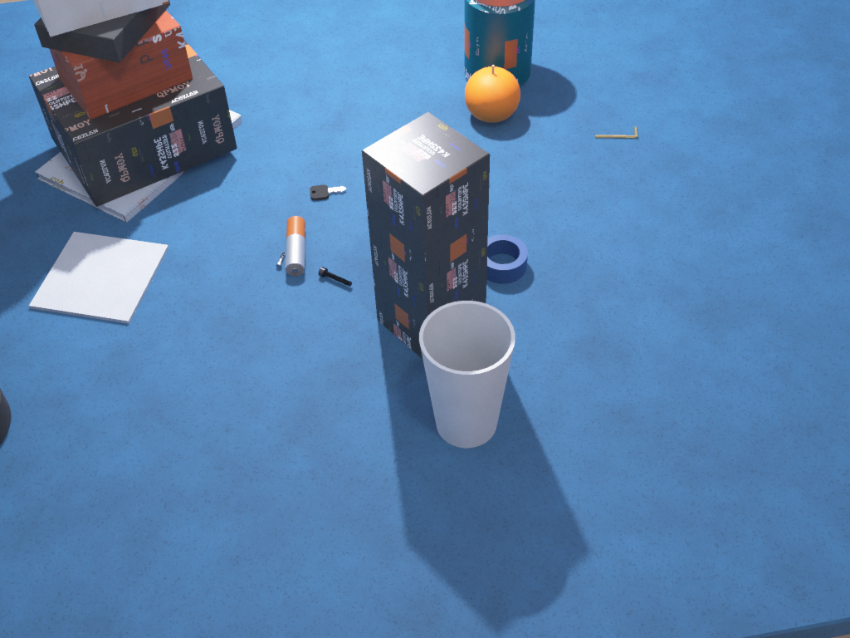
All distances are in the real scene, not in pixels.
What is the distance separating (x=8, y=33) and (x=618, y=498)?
93.9 cm

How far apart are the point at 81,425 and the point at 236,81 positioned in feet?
1.59

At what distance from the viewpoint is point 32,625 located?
0.79m

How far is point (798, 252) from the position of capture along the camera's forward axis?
102.2cm

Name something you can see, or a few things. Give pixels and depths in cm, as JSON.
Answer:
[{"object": "battery", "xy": [295, 246], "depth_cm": 102.0}, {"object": "key", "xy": [324, 192], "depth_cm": 109.0}]

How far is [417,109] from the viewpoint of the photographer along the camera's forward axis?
46.46 inches

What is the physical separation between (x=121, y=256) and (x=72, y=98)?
0.553 feet

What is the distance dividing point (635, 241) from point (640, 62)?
0.958ft

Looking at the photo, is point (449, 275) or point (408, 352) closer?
point (449, 275)

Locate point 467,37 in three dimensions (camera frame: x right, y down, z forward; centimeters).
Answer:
(4.7, -30.8, 116.1)

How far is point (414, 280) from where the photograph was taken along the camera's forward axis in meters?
0.88

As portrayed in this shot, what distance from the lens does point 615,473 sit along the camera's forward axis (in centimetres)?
86.6

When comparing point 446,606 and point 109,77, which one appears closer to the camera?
point 446,606

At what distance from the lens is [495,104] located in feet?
3.68

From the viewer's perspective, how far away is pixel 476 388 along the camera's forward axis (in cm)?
80.9

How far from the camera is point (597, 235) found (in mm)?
1044

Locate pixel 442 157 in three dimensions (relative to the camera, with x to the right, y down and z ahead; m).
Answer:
(0.014, -0.124, 0.817)
